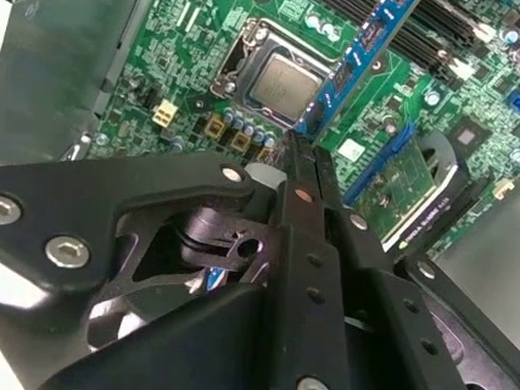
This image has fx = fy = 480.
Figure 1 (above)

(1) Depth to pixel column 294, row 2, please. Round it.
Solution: 0.26 metres
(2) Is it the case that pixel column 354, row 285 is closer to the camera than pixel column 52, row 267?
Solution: no
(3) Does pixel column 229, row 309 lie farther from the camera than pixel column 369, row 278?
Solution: no
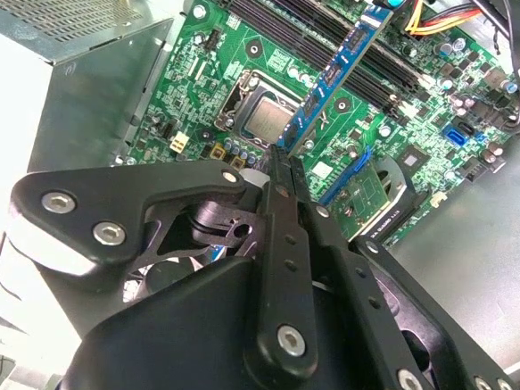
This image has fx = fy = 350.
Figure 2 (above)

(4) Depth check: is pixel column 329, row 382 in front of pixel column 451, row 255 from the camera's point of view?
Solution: yes
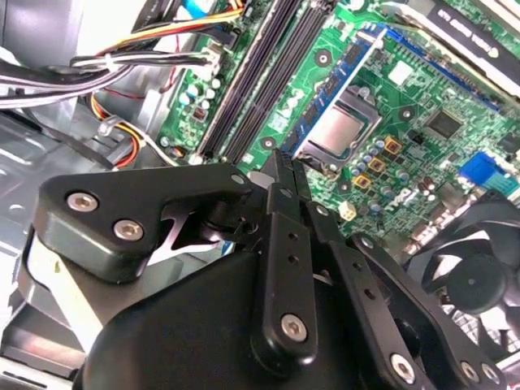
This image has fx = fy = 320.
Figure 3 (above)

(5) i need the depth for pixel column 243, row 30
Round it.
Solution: 0.22 metres
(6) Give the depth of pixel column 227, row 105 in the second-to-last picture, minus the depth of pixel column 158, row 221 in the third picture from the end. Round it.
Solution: 0.16 metres
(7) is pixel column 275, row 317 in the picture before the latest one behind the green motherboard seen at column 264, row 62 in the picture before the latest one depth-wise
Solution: no
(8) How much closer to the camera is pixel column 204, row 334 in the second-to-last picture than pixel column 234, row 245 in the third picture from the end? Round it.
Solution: 0.05 metres
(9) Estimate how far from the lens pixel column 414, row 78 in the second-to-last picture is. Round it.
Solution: 0.23 metres
